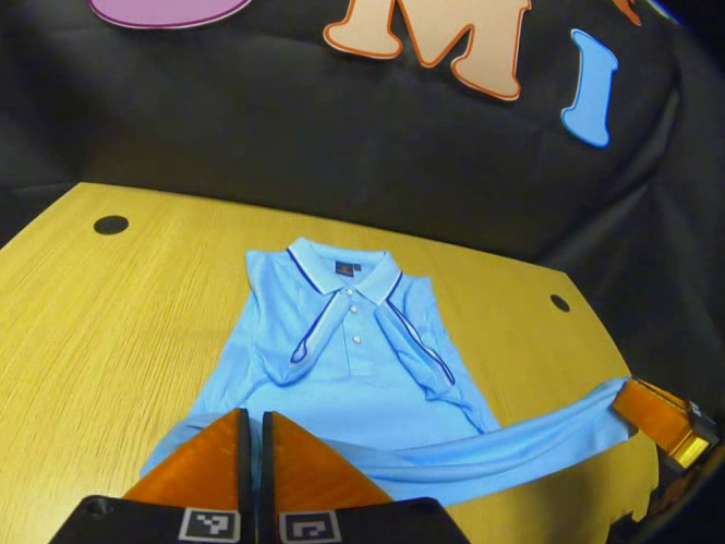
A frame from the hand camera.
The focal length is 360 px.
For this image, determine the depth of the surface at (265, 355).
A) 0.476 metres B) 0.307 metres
B)
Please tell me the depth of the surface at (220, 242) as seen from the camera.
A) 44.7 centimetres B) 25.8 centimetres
A)
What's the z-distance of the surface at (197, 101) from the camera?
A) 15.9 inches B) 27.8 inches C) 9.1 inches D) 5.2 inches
A)
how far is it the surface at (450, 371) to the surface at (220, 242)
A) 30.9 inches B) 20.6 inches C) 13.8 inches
C)
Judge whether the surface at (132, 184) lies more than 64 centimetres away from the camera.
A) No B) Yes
A)
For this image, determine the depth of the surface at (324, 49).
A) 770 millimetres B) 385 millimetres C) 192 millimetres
B)
